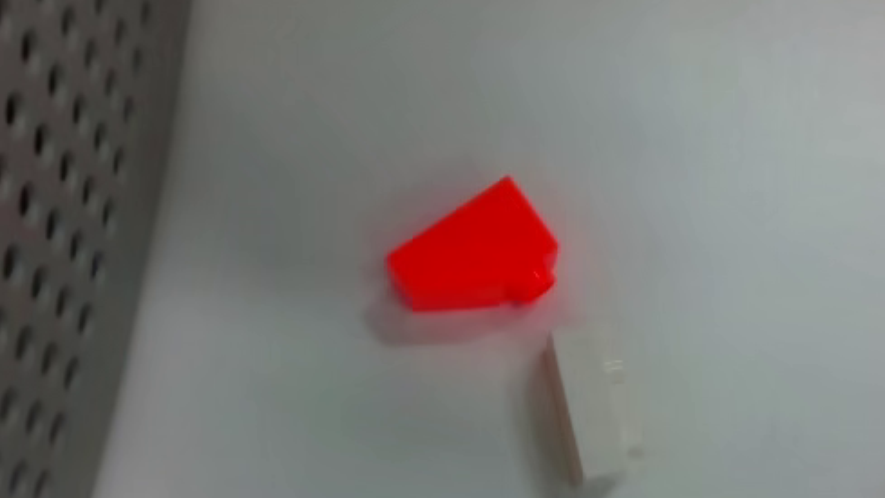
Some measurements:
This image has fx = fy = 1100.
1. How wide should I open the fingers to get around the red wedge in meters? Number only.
0.023
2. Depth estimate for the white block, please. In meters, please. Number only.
0.221
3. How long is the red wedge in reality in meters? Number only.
0.034
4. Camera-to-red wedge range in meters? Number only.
0.228
